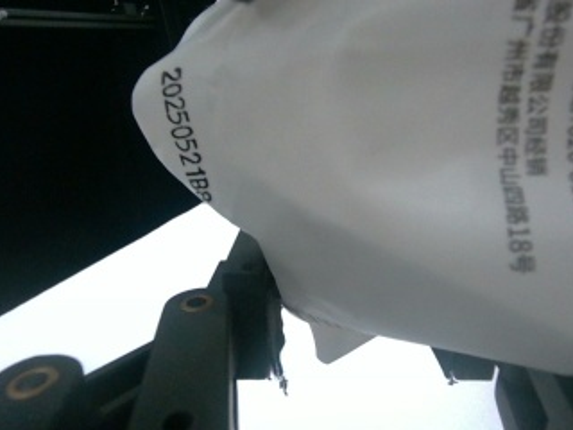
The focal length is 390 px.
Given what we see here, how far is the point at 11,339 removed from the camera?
334 mm

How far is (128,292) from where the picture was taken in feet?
1.234

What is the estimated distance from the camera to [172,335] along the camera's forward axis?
0.069 m

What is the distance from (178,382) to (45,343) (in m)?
0.323

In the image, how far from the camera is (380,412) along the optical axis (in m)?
0.204

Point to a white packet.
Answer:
[437, 180]

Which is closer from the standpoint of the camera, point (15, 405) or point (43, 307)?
point (15, 405)

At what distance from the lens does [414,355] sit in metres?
0.238

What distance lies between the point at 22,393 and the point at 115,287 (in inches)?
14.08

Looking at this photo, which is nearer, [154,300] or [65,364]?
[65,364]

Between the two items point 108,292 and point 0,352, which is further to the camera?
point 108,292

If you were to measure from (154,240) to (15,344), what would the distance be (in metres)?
0.182

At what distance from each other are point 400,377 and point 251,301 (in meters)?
0.178

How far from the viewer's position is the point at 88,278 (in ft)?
1.365

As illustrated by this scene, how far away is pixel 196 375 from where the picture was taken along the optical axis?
6.0 centimetres

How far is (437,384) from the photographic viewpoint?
0.217 m

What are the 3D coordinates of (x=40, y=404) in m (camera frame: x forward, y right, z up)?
(0.057, -0.034, -0.026)

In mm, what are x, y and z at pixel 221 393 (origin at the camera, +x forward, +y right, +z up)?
(56, -9, -26)
